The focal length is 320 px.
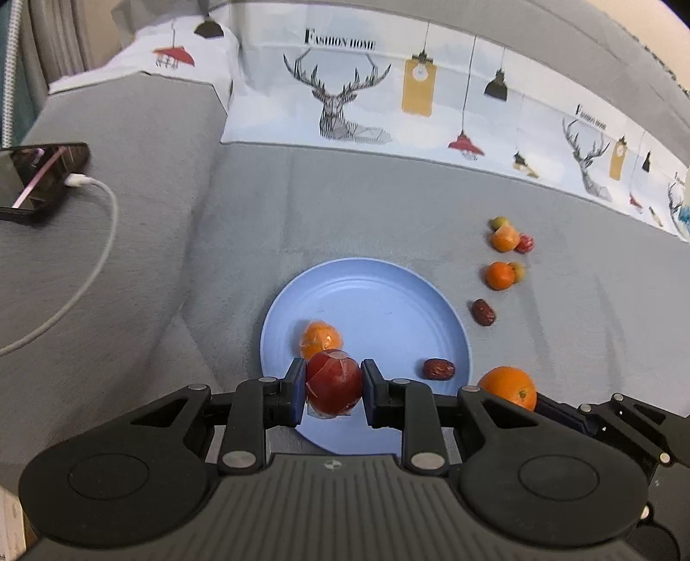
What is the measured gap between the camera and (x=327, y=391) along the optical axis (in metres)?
0.130

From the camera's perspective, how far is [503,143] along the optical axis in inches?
21.88

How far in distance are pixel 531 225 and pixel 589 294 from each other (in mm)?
150

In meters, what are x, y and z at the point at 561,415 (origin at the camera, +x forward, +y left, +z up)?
(0.138, -0.126, -0.071)

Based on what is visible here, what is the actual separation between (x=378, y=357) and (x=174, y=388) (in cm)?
18.7

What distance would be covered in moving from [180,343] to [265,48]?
1.635 ft

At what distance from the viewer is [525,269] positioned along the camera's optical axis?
40.2 cm

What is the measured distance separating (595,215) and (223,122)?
2.400 ft

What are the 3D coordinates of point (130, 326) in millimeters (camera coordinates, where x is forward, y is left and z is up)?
(185, 140, -25)

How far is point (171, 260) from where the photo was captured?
23.5cm

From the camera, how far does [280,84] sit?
48.7 cm

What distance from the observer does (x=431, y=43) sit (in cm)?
44.7

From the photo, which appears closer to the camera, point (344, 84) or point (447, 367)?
point (447, 367)

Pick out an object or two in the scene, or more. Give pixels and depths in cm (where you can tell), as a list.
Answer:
- matt grey woven cloth (354, 202): 41.7 cm
- phone (41, 172)
- plate (367, 297): 33.3 cm
- red fruit (334, 381): 13.0 cm

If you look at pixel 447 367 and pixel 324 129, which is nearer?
pixel 447 367

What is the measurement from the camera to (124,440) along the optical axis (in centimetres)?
5.7

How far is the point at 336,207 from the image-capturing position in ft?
1.332

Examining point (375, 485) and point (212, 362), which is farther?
point (212, 362)
